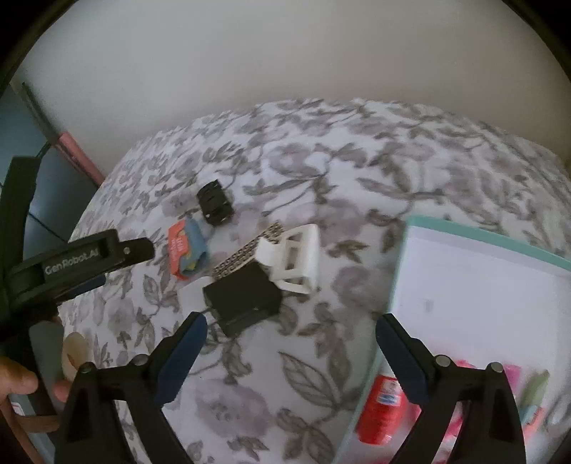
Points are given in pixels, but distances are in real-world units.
> Between the spot at pixel column 286, row 214 and the spot at pixel column 315, row 142, how far is it?
12.6 cm
> What's the camera depth reading for the spot at pixel column 173, row 215?
28.7 cm
> So how far away from us is the spot at pixel column 406, row 358 in this picture?
7.3 cm
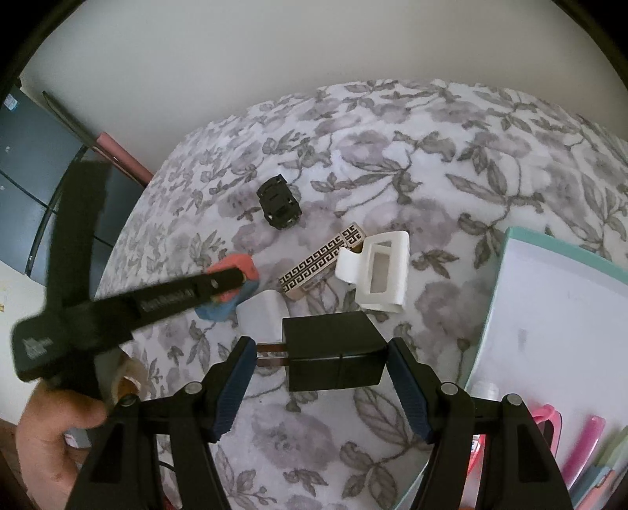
> Between the spot at pixel column 261, row 475 and the spot at pixel column 180, row 133, how far is it?
101.1 cm
> What's the camera depth reading for the spot at pixel column 513, row 364?
11.2 cm
> So how far away from us is the spot at pixel column 180, row 133 in this picture?
68.7 cm
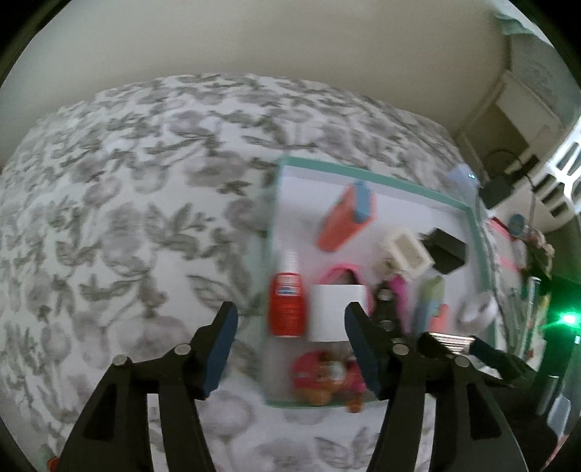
> Between the spot at pixel column 391, row 139 and the spot at pixel column 229, row 228, how far is it?
30.8 cm
> What's the camera depth reading for the spot at pixel column 229, row 228?
21.3 cm
> So how far away from us is the spot at pixel column 147, row 211 in this picture?
20.5 cm
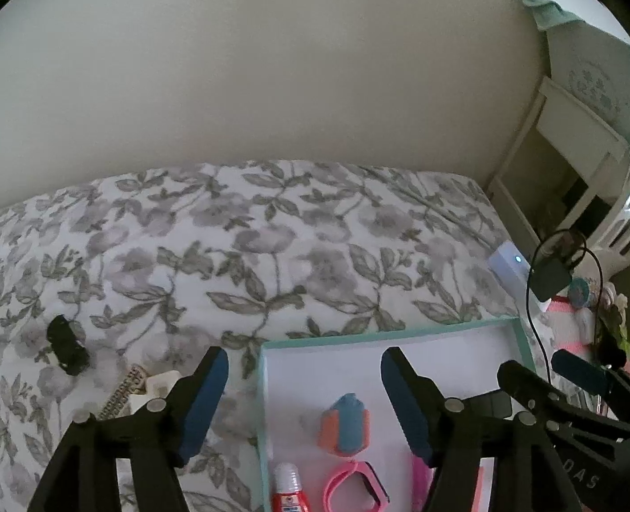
> Between the spot at pixel column 337, row 212 and the spot at pixel column 306, row 494, how far is it?
31.0 cm
> What's the camera depth reading for the spot at pixel column 199, row 414?
7.2 cm
> So how far away from us is the spot at pixel column 329, row 354 in this picture?
23.2 cm
